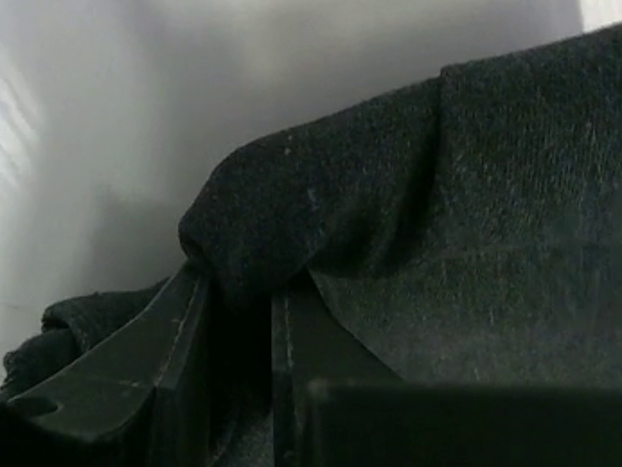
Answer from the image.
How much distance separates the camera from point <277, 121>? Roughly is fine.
16 cm.
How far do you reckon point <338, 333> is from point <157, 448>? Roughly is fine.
4 cm.
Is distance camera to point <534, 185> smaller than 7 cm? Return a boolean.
False
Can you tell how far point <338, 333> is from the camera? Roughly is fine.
10 cm.
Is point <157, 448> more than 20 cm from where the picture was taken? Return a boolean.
False
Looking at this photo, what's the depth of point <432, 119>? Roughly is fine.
11 cm.
